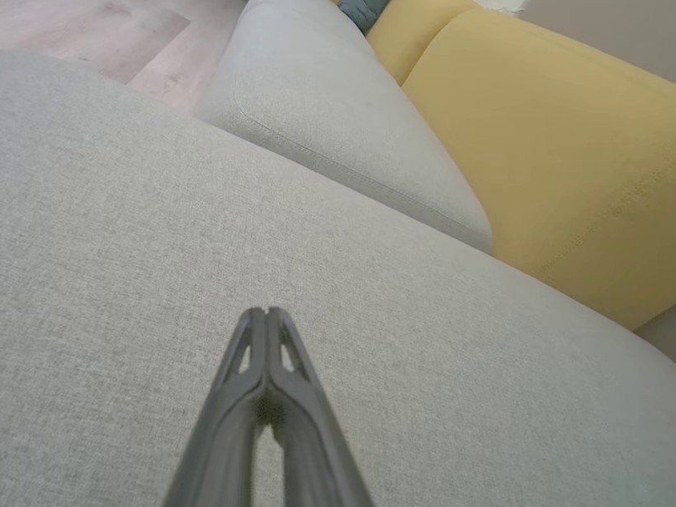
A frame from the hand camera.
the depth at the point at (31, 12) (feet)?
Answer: about 4.0 ft
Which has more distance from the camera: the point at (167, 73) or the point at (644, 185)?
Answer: the point at (167, 73)
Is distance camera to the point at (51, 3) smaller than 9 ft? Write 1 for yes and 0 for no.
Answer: 1
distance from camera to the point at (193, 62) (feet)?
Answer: about 5.4 ft
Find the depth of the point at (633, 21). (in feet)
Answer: about 4.1 ft
